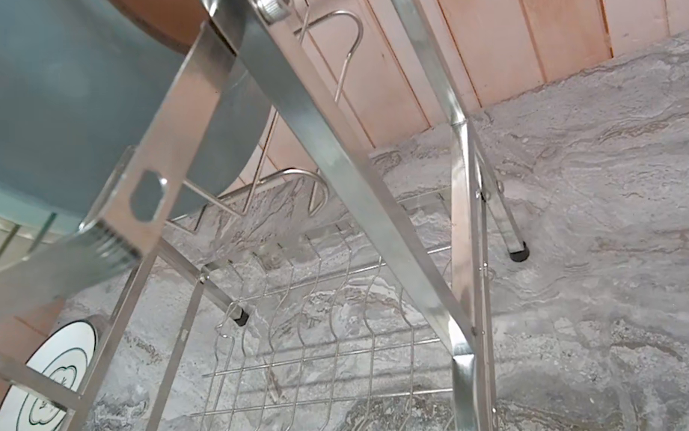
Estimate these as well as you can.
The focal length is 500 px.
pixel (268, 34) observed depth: 5.5 in
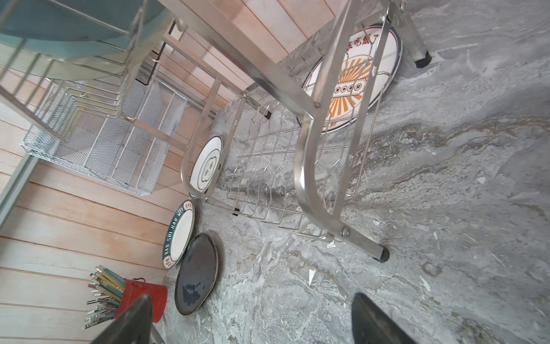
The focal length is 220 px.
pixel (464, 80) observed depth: 10.3 in
